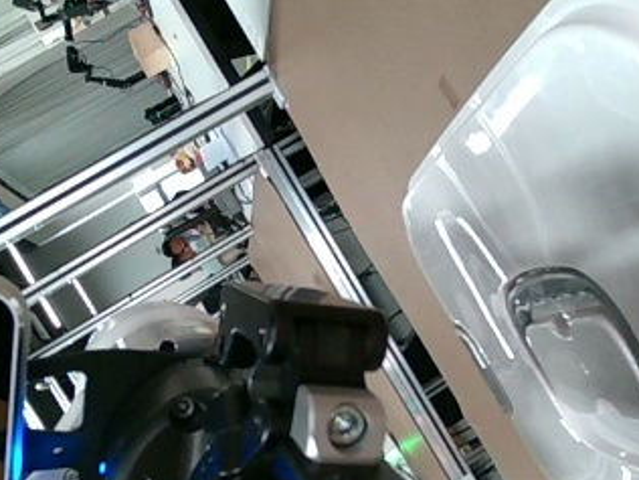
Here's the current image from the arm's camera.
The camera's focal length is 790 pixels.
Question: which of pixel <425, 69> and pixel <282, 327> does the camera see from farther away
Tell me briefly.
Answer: As for pixel <425, 69> and pixel <282, 327>, the farther away is pixel <425, 69>.

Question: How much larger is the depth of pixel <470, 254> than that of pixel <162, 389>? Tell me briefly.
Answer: The depth of pixel <470, 254> exceeds that of pixel <162, 389> by 113 mm.

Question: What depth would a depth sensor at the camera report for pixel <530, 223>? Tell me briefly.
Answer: The estimated depth of pixel <530, 223> from the camera is 311 mm.

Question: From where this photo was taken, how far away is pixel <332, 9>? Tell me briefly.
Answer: The estimated depth of pixel <332, 9> from the camera is 921 mm.

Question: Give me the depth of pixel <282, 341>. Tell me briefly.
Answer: The distance between the lens and pixel <282, 341> is 190 mm.

